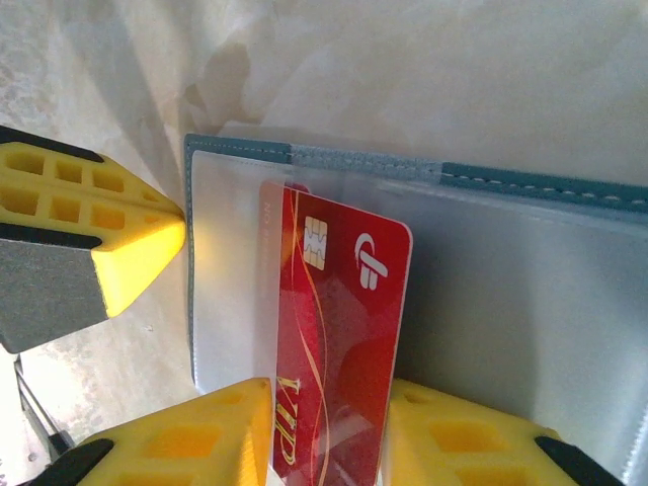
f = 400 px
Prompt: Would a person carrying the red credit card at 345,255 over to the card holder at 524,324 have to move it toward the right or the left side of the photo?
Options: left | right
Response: right

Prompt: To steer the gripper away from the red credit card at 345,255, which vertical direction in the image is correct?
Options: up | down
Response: down

